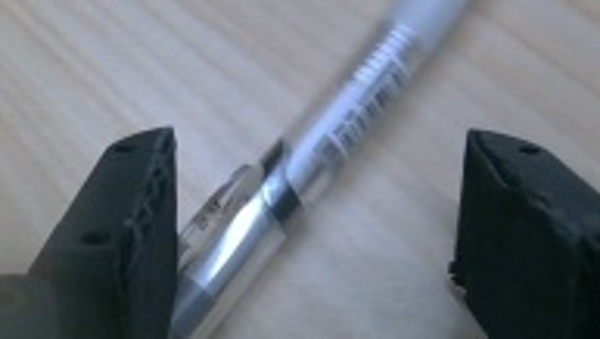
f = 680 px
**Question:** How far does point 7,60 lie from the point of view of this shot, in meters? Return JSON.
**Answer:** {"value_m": 0.141}

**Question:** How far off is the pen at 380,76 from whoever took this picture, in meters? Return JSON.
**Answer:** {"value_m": 0.123}

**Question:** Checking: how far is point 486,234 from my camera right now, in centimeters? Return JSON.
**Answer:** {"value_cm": 8.7}

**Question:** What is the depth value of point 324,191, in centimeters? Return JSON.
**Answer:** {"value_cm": 12.1}

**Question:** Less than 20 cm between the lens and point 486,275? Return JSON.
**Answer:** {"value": true}

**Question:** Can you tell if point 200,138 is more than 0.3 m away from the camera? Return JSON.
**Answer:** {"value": false}

